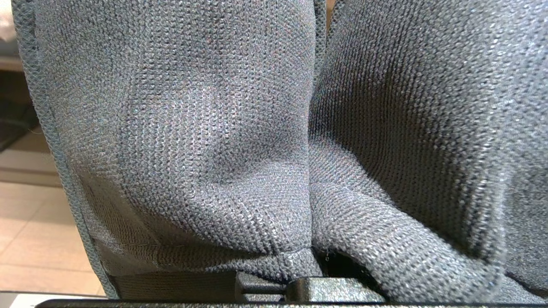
**As seen in the photo, which lies farther from the camera: pixel 93,284 or pixel 33,158?**
Pixel 33,158.

**Would you say pixel 30,166 is behind pixel 59,287, depth-wise, from the camera's view?**
Yes.

**Is pixel 37,267 more distant from the camera than 0.5 meters?**
Yes.

**distance camera pixel 31,226
Give it in metres. Roughly is fine.**
0.78 meters.

**Between pixel 59,287 and pixel 31,226, what's the distance? Give it in metres. Roughly is fine.**
0.23 meters.

**is pixel 66,237 further away than 0.4 meters from cam**
Yes.

**How far does pixel 66,237 sit from pixel 93,284? Give it in metres. Roughly is fine.**
0.18 meters.

